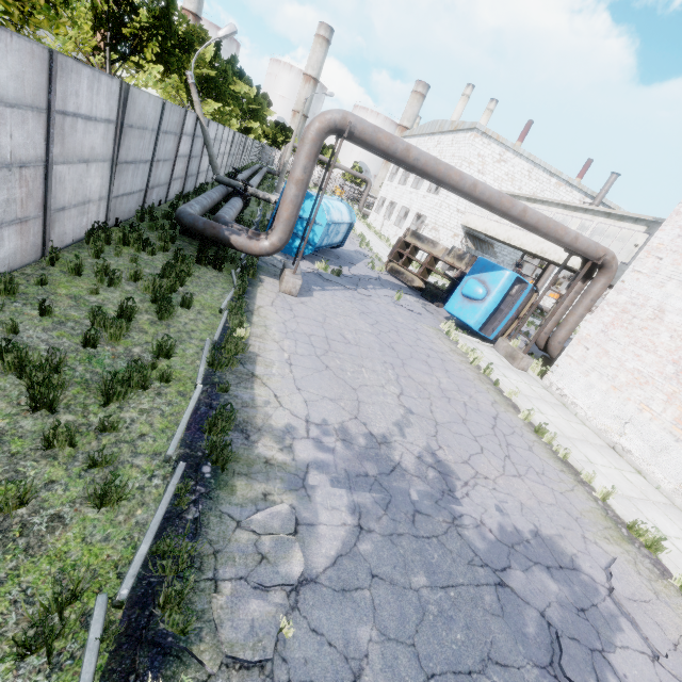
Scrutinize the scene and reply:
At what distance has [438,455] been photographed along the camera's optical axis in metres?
6.65

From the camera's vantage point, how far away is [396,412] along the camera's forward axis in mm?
7406

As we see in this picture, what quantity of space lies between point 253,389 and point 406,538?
3426 millimetres

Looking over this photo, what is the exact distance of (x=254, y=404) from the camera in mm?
5820

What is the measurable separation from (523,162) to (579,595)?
31.8m

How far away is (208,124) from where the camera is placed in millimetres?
18250

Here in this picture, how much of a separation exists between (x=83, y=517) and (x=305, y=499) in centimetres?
243

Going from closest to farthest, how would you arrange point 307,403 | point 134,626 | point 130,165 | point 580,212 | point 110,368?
point 134,626 < point 110,368 < point 307,403 < point 130,165 < point 580,212

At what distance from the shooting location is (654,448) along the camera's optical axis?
975 centimetres

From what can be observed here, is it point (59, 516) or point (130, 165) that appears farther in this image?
point (130, 165)

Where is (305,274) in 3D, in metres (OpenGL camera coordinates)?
(-1.44, 2.69, -13.79)

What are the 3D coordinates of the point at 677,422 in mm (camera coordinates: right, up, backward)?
(9320, -2260, -9453)

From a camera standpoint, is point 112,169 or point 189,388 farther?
point 112,169

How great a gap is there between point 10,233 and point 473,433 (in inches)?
393

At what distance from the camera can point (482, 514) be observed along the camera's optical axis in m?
5.70

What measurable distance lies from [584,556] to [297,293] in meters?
9.23

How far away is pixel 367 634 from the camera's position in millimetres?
3480

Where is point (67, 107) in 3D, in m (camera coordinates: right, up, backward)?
(-5.22, 4.47, -6.51)

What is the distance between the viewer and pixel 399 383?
28.5ft

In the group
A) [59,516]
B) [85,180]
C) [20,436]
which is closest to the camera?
[59,516]

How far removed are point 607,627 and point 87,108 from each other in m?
12.9

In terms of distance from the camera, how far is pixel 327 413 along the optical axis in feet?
21.0

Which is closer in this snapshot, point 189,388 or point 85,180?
point 189,388
